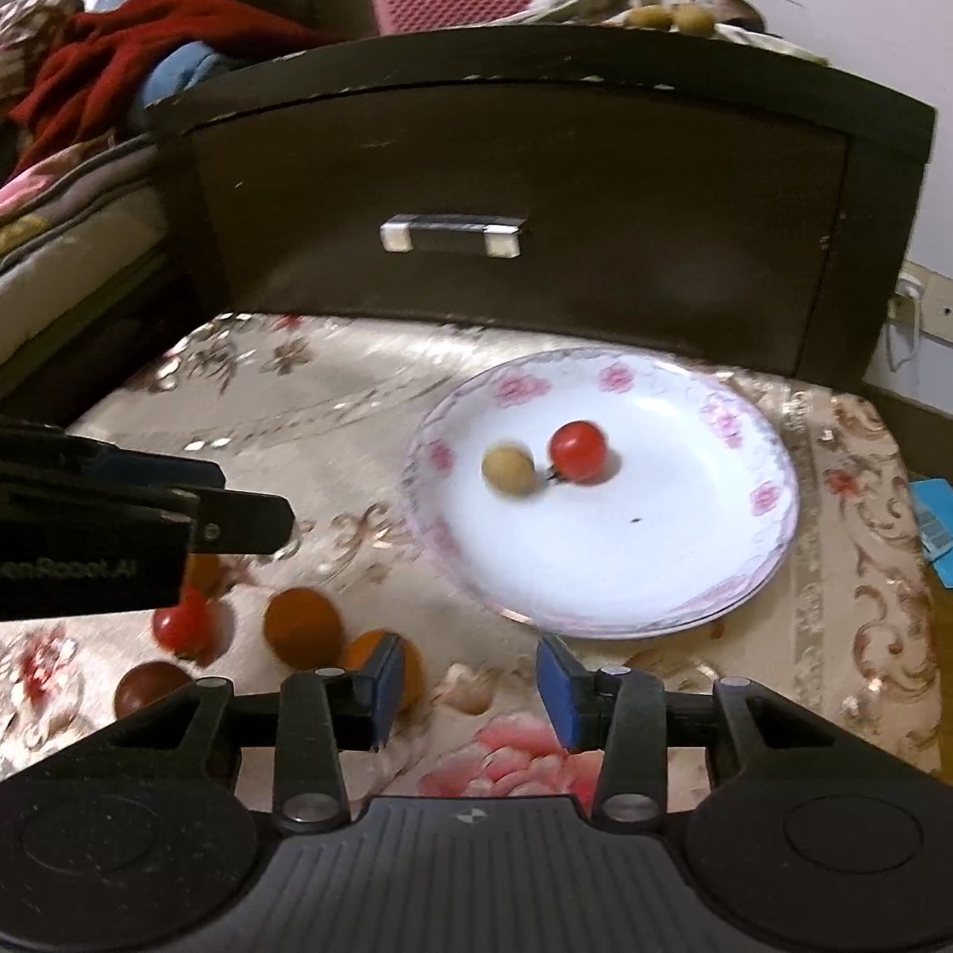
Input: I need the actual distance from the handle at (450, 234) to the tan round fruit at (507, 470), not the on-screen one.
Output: Just about 16 cm.
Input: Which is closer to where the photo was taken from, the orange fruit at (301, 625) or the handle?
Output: The orange fruit, by the look of it.
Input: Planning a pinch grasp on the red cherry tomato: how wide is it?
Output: That'd be about 3 cm.
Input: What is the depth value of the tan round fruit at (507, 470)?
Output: It's roughly 26 cm from the lens.
